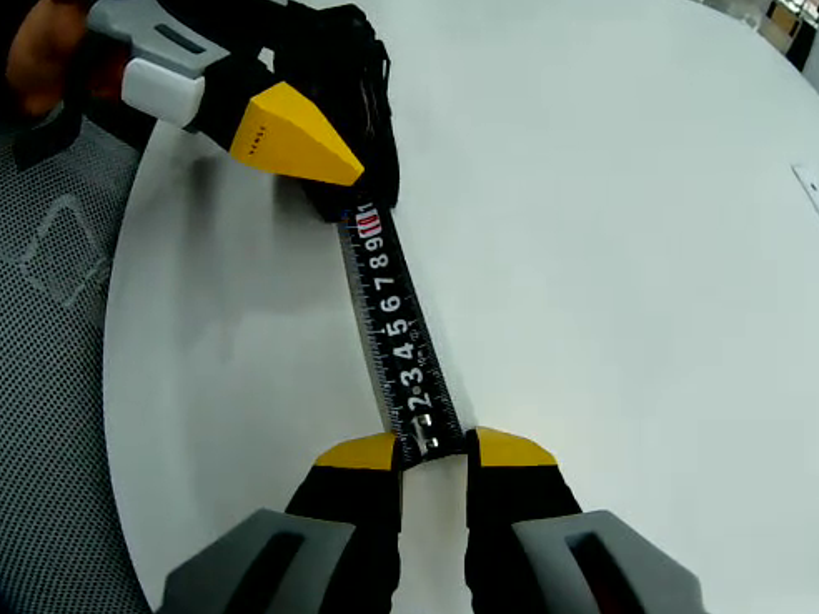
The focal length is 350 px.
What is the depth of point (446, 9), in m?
0.292
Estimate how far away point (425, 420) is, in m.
0.109
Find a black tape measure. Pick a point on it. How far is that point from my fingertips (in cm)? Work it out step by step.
Where the fingertips would meet: at (445, 417), depth ≈ 12.5 cm
Black tape measure: at (410, 383), depth ≈ 11.5 cm
Ahead = object depth − fingertip depth = 11.5 − 12.5 = -1.0 cm
Right of the fingertips ≈ -1.2 cm
Down from the fingertips ≈ -1.8 cm
Total distance = √(ahead² + right² + down²) = √((-1.0)² + (-1.2)² + (-1.8)²) = 2.4 cm
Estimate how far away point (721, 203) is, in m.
0.183
